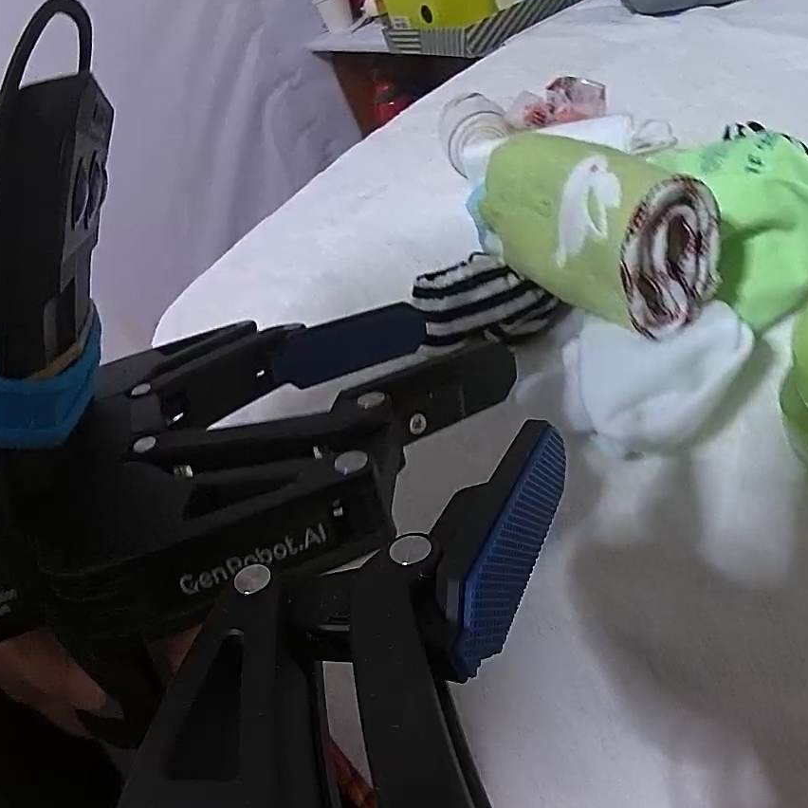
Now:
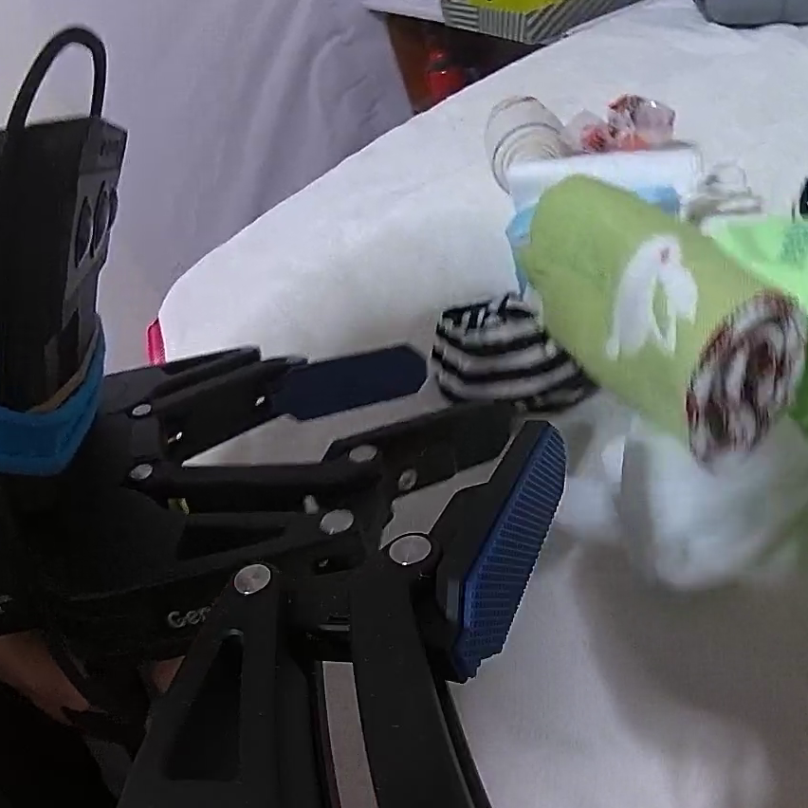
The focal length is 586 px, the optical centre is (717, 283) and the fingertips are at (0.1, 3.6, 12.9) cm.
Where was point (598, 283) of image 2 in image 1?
[545, 211]
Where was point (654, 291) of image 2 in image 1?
[587, 197]
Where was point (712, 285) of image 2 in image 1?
[633, 180]
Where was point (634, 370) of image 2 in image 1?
[578, 269]
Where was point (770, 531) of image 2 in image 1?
[711, 389]
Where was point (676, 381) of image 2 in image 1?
[612, 263]
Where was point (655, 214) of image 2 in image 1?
[587, 147]
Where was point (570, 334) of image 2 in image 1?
[524, 258]
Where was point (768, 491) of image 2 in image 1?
[705, 355]
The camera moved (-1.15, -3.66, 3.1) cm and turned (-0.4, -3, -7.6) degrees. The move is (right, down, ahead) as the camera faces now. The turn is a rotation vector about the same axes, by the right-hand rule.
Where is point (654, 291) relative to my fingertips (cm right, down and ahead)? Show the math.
Match in image 1: (587, 197)
Lens distortion: small
Without the rotation = (587, 197) rotated by (0.4, 3, 7.6) degrees = (631, 179)
Parallax in y = 179 - 291 = -112 px
Pixels from centre = 179 - 283 = -104 px
Depth = (focal length · move down - pixels from centre · move ahead) / parallax = (586 · (-3.66) - (-104) · 3.1) / (-112) = (-2144.76 - (-322.4)) / (-112) = -1822.36 / (-112) = 16.3 cm
Right of the camera = (x - centre x) · depth / focal length = (654 - 717) · 16.3 / 586 = -1.8 cm
Down from the camera = (y - centre y) · depth / focal length = (291 - 283) · 16.3 / 586 = 0.2 cm
From the fingertips = (right, down, depth) - fingertips = (-1.8, 0.2, 16.3) - (0.1, 3.6, 12.9) = (-1.9, -3.4, 3.4) cm
If I closed now, would that point be between the fingertips? no
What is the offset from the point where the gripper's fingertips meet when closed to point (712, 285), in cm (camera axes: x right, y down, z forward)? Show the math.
Match in image 1: (633, 180)
Lens distortion: small
Without the rotation = (633, 180) rotated by (0.4, 3, 7.6) degrees = (678, 168)
Parallax in y = 168 - 285 = -117 px
Pixels from centre = 168 - 283 = -115 px
Depth = (focal length · move down - pixels from centre · move ahead) / parallax = (586 · (-3.66) - (-115) · 3.1) / (-117) = (-2144.76 - (-356.5)) / (-117) = -1788.26 / (-117) = 15.3 cm
Right of the camera = (x - centre x) · depth / focal length = (712 - 717) · 15.3 / 586 = -0.1 cm
Down from the camera = (y - centre y) · depth / focal length = (285 - 283) · 15.3 / 586 = 0.1 cm
From the fingertips = (right, down, depth) - fingertips = (-0.1, 0.1, 15.3) - (0.1, 3.6, 12.9) = (-0.2, -3.5, 2.4) cm
If I closed now, would that point be between the fingertips? no
